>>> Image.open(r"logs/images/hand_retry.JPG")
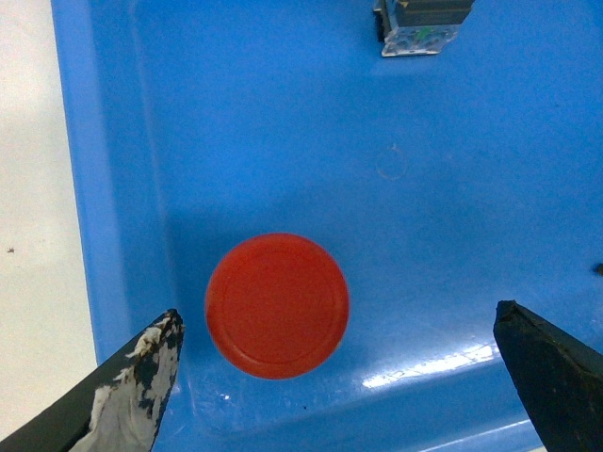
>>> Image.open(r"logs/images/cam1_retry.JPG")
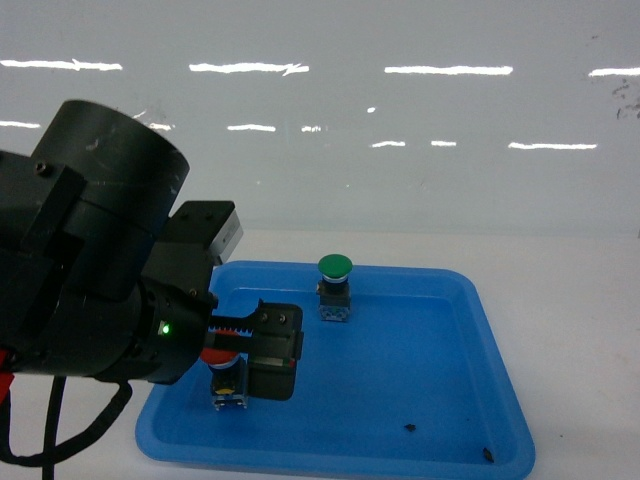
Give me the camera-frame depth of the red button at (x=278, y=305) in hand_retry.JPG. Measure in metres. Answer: 0.097
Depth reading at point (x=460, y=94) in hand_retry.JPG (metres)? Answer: 0.197
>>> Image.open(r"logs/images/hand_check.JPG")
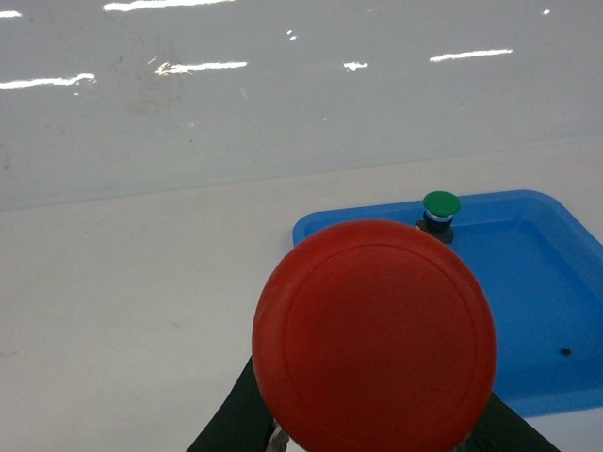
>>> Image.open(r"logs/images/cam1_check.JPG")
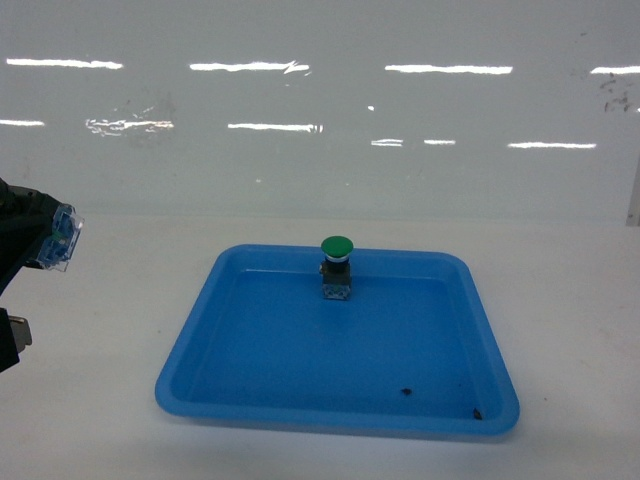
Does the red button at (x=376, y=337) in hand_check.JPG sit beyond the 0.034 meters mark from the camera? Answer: Yes
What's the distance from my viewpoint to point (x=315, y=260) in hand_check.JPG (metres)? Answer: 0.065
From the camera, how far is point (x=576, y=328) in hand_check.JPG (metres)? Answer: 0.366
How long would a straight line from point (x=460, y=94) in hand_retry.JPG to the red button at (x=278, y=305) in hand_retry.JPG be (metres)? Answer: 0.160
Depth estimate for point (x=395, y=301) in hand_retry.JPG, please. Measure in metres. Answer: 0.176
